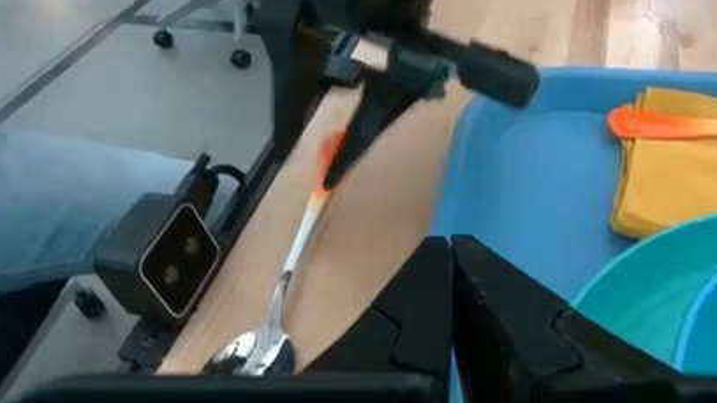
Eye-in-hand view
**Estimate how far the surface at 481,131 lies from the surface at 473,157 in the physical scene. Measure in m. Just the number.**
0.026

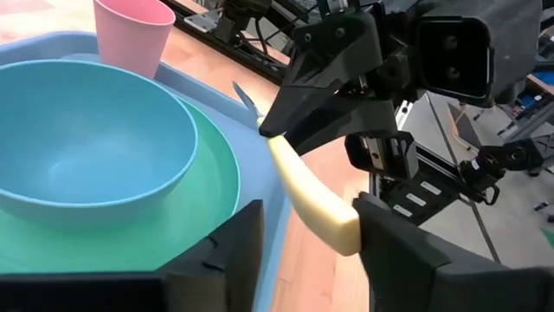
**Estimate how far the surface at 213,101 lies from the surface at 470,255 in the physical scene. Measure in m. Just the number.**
0.408

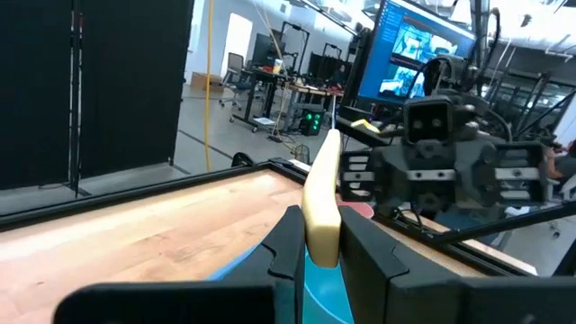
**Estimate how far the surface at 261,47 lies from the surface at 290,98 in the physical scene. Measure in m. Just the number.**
1.067

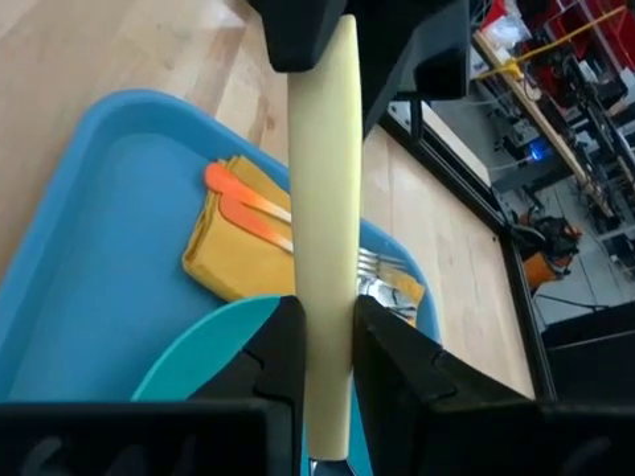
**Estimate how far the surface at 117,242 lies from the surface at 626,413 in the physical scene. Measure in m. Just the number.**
0.244

